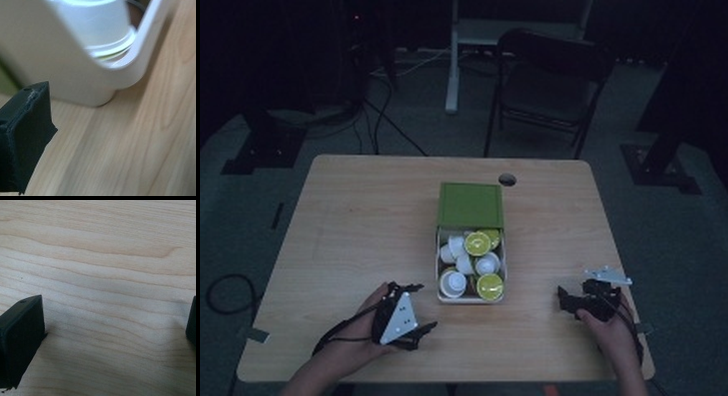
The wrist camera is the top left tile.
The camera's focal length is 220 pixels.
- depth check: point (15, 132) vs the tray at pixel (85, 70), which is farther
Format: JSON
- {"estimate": "tray at pixel (85, 70)"}
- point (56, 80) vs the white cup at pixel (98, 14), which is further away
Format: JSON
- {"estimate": "point (56, 80)"}
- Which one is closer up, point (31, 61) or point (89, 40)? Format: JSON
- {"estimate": "point (89, 40)"}
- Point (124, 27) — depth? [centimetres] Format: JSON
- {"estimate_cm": 13.0}
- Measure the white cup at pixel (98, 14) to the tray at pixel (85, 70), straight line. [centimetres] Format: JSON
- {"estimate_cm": 3.2}
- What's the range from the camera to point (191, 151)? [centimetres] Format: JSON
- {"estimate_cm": 13.2}
